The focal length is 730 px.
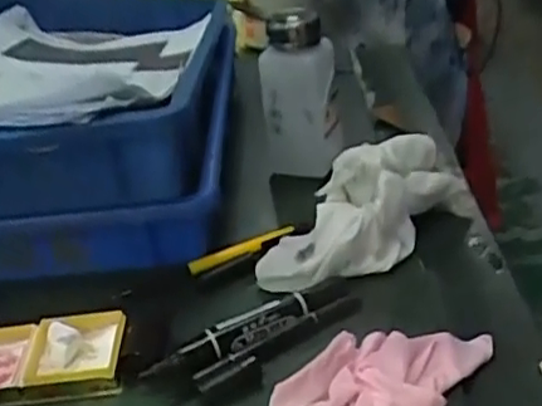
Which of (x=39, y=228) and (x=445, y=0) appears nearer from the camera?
(x=39, y=228)

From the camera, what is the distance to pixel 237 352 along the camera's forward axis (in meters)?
0.42

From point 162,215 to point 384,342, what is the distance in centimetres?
16.2

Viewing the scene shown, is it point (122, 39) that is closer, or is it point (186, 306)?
point (186, 306)

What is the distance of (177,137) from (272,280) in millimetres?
109

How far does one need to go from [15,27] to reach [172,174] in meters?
0.32

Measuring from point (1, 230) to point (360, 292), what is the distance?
0.770 feet

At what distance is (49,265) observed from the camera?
495 millimetres

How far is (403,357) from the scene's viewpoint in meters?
0.40

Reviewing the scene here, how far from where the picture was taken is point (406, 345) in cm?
40.5

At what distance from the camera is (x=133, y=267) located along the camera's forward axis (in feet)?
1.64

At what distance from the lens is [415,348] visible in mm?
405

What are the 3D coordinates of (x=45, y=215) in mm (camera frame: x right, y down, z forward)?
(-144, 8, 473)

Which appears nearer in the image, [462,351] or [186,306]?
[462,351]

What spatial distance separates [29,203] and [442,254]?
0.27 metres

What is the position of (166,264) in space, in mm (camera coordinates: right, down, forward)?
(-71, 42, 500)

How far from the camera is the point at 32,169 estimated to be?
45.0cm

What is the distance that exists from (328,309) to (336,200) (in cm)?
7.5

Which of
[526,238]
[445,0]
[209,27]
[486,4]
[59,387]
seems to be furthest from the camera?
[486,4]

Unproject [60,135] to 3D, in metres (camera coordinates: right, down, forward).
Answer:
(-0.122, -0.040, 0.432)

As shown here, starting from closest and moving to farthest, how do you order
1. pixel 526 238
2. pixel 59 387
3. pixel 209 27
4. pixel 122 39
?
pixel 59 387 → pixel 209 27 → pixel 122 39 → pixel 526 238

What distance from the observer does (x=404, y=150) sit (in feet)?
1.71

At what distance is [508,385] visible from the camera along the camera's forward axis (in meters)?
0.41
